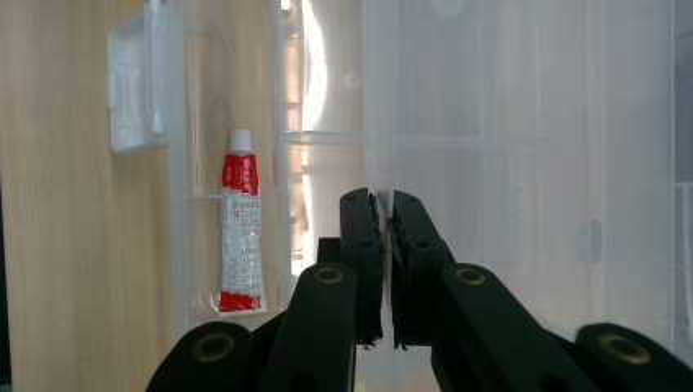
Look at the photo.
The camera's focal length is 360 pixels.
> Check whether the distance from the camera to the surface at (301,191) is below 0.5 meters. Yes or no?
Yes
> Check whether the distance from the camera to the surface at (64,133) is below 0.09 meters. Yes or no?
No
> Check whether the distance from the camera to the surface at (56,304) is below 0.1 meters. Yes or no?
No
